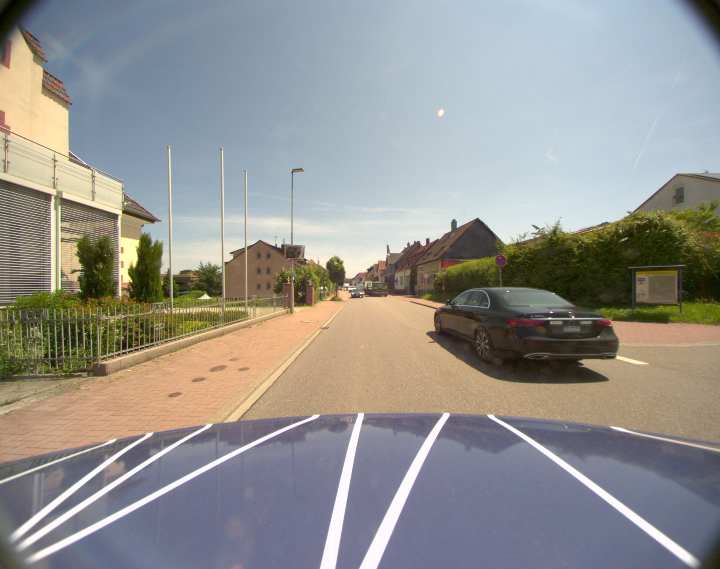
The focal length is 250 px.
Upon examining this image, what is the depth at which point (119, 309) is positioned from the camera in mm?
6168

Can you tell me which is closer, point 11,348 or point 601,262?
point 11,348

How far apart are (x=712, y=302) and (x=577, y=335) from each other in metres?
12.6

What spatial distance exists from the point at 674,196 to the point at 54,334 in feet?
169

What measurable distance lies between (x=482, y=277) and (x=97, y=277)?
17634 millimetres

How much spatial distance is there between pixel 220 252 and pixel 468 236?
28.0 m

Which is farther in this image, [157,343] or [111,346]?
[157,343]

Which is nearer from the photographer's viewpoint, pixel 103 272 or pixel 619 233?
pixel 103 272

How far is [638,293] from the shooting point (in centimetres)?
897

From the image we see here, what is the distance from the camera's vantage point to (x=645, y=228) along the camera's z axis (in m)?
10.0

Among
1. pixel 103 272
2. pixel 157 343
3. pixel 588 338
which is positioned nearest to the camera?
pixel 588 338

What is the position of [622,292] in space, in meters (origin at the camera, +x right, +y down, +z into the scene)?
(11.11, 0.23, 10.77)

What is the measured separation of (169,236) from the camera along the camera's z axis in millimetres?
9807

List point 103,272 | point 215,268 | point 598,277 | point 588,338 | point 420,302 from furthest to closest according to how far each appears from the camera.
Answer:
point 215,268 → point 420,302 → point 598,277 → point 103,272 → point 588,338

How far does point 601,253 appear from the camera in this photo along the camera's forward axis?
1055 cm

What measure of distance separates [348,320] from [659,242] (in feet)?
43.2

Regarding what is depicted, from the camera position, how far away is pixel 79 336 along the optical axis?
502 centimetres

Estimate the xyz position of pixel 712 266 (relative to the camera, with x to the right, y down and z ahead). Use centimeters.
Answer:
(1573, -95, 1132)

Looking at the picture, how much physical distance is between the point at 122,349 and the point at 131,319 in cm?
116

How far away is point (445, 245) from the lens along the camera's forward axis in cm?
3312

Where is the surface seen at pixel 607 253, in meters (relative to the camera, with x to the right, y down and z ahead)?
(10.24, -1.41, 10.53)

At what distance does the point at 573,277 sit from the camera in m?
11.0

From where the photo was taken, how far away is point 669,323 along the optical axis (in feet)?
26.4
